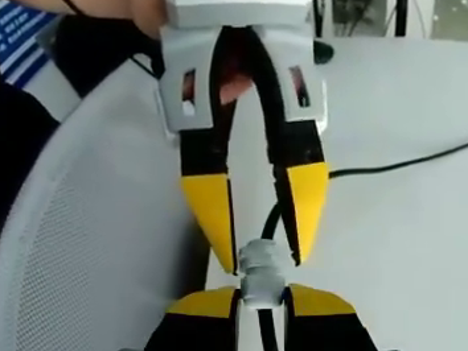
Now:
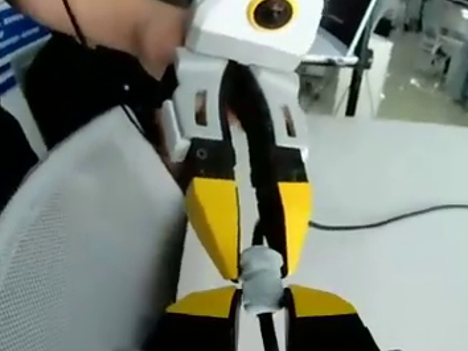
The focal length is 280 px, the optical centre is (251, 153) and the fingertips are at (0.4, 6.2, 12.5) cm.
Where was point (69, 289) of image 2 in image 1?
[95, 265]
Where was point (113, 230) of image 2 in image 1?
[139, 195]
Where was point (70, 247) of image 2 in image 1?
[94, 220]
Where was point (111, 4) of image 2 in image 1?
out of view
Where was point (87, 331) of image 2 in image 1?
[116, 309]
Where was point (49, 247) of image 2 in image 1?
[73, 221]
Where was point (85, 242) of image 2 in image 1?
[109, 212]
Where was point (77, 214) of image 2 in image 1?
[99, 184]
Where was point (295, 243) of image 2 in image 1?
[306, 231]
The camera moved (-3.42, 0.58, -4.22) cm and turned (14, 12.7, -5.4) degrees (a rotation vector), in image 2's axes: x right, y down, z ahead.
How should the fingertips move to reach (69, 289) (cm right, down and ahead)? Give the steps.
Same point in image 1: (95, 265)
Lens distortion: too large to triangulate
Depth ≈ 20.9 cm
Right of the camera ≈ -18.1 cm
Down from the camera ≈ 13.6 cm
From the fingertips = (right, down, depth) - fingertips = (-18.1, 13.6, 20.9) - (0.4, 6.2, 12.5) = (-18.5, 7.4, 8.4) cm
Between the fingers? no
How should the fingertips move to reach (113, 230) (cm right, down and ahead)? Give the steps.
Same point in image 1: (139, 195)
Lens distortion: too large to triangulate
Depth ≈ 29.5 cm
Right of the camera ≈ -16.5 cm
Down from the camera ≈ 9.2 cm
From the fingertips = (right, down, depth) - fingertips = (-16.5, 9.2, 29.5) - (0.4, 6.2, 12.5) = (-16.9, 3.0, 17.0) cm
Between the fingers? no
